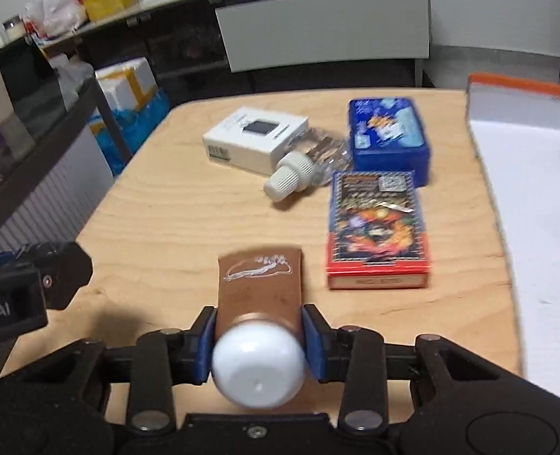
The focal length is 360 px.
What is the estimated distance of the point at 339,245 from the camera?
7.98 inches

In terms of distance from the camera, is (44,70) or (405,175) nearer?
(405,175)

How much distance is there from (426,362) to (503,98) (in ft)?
0.983

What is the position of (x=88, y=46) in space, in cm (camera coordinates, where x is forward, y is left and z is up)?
(109.1, 70.0, 67.4)

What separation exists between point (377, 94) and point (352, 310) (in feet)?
0.876

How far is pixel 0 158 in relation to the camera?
1.003ft

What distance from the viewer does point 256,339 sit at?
10.5 cm

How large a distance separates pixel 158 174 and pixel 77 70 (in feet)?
1.173

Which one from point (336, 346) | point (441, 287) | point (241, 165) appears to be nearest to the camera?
point (336, 346)

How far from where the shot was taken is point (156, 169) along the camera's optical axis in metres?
0.328

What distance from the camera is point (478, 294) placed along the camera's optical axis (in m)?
0.184

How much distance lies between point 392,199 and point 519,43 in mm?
1575

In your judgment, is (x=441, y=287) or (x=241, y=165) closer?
(x=441, y=287)

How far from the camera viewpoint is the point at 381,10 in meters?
0.837

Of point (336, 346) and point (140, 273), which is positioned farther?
point (140, 273)

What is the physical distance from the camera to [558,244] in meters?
0.192

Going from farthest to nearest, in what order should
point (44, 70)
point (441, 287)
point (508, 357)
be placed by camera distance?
1. point (44, 70)
2. point (441, 287)
3. point (508, 357)

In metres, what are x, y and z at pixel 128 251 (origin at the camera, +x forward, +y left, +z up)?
(0.254, 0.112, -0.018)

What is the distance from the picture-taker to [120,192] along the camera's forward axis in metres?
0.312

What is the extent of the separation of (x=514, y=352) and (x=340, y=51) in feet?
3.195

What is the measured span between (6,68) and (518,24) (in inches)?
68.20

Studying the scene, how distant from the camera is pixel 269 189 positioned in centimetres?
24.7

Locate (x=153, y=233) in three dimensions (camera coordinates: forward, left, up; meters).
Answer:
(0.264, 0.096, -0.005)
